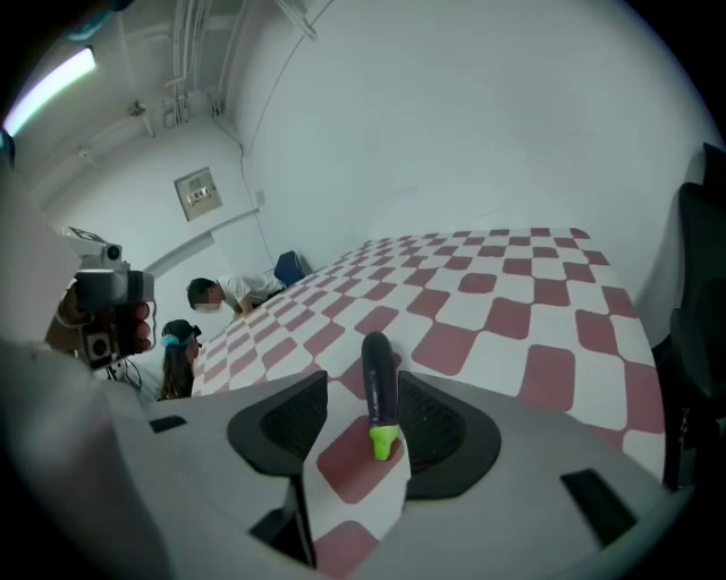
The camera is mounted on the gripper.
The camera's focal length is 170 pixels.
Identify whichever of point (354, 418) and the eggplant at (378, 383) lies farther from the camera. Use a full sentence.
In terms of distance to the camera, between point (354, 418) and the eggplant at (378, 383) the larger belongs to point (354, 418).
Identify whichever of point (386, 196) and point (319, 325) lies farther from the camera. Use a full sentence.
In terms of distance to the camera, between point (386, 196) and point (319, 325) the larger belongs to point (386, 196).
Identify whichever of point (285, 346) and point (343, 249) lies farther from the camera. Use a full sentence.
In terms of distance to the camera, between point (285, 346) and point (343, 249) the larger belongs to point (343, 249).
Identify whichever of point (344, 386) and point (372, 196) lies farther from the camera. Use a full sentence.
In terms of distance to the camera, between point (344, 386) and point (372, 196) the larger belongs to point (372, 196).
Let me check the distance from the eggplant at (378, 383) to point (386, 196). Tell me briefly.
The eggplant at (378, 383) and point (386, 196) are 0.844 metres apart.
